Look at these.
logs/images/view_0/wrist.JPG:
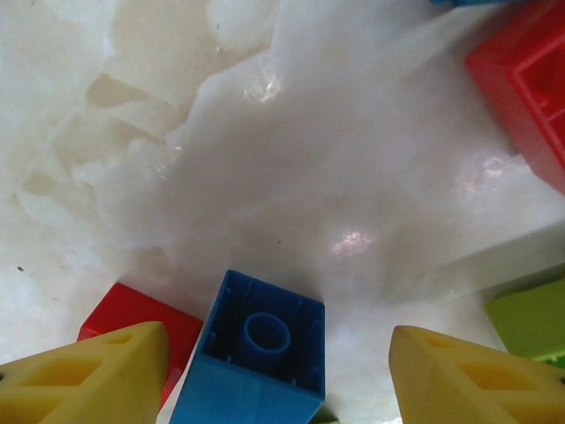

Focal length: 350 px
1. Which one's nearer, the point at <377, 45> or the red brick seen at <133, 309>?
point at <377, 45>
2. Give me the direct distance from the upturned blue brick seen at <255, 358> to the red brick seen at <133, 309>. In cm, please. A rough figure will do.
5
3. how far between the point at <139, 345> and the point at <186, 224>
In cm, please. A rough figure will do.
3
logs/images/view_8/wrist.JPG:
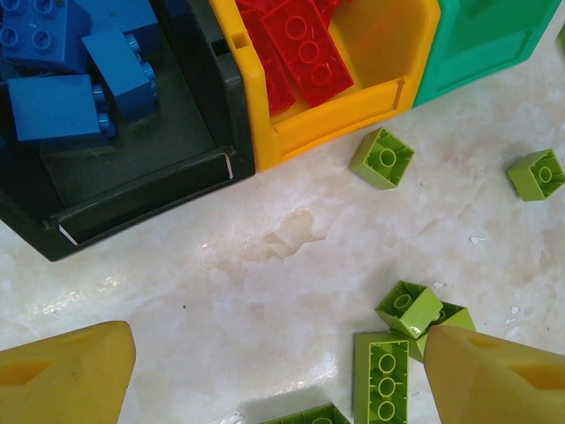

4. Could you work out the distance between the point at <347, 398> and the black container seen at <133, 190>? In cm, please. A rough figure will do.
21
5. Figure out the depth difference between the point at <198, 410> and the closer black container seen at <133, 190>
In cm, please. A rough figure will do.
4
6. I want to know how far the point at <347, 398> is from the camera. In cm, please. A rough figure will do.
25
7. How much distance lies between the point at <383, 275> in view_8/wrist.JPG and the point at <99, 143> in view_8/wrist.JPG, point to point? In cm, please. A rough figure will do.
21
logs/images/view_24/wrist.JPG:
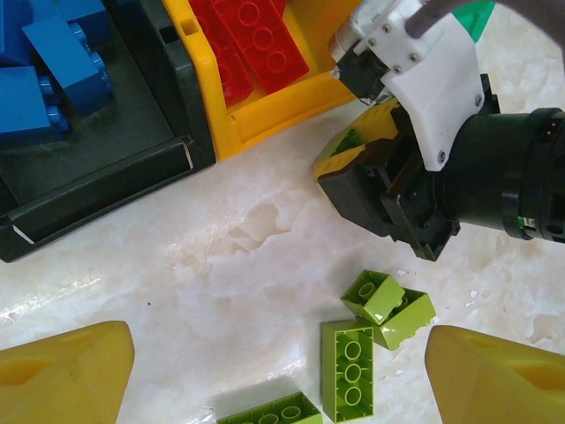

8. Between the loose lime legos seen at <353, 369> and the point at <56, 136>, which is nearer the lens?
point at <56, 136>
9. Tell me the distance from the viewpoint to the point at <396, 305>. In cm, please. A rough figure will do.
25
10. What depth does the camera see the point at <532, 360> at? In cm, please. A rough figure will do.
7
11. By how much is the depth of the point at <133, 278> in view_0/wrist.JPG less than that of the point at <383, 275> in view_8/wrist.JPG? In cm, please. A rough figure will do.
15
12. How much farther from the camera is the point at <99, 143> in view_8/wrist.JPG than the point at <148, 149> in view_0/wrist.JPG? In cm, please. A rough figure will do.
12
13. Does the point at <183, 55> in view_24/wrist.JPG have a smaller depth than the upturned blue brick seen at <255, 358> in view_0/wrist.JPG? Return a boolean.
False
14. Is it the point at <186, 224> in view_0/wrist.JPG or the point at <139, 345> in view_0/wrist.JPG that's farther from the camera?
point at <186, 224> in view_0/wrist.JPG
